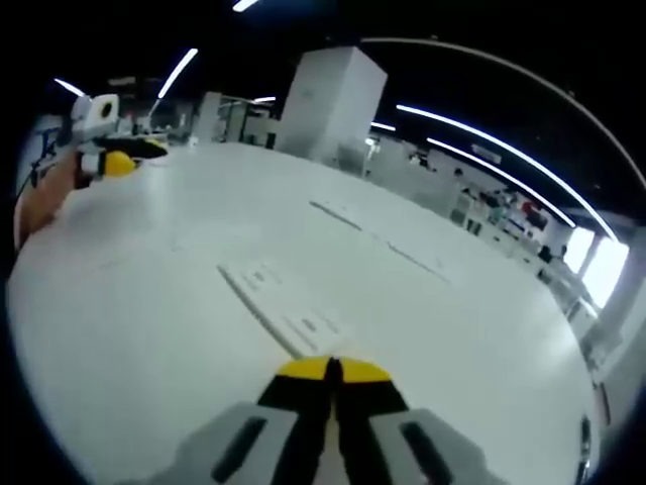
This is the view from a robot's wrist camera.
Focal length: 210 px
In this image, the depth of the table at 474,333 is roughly 17.0 cm.
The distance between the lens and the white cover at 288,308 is 14.9 cm.
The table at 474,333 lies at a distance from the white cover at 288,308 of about 18.3 cm.
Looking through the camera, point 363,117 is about 240.2 cm away.
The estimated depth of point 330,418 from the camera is 8.3 cm.
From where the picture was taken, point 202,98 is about 334.9 cm away.
